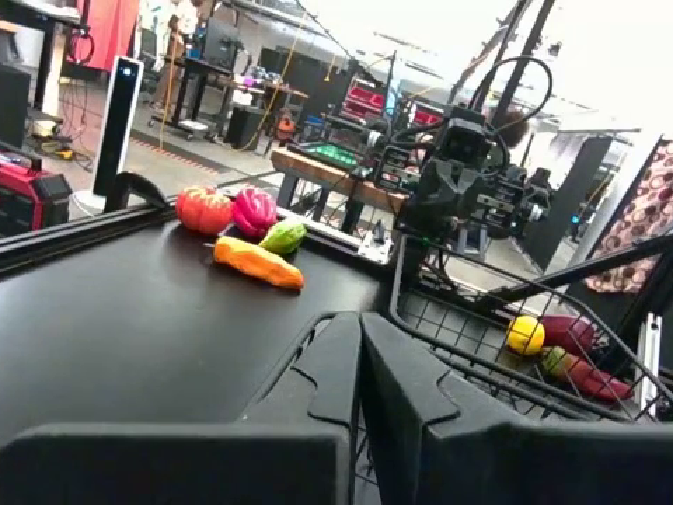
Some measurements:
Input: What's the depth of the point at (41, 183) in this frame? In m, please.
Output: Roughly 1.841 meters.
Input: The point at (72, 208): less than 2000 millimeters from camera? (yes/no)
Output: no
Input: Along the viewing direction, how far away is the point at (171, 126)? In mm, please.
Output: 5130 millimeters or so.
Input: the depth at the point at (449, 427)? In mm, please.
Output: 58 millimeters or so.
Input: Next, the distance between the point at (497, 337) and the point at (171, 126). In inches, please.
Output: About 203.6 inches.
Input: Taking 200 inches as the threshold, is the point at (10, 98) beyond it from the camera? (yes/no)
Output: no
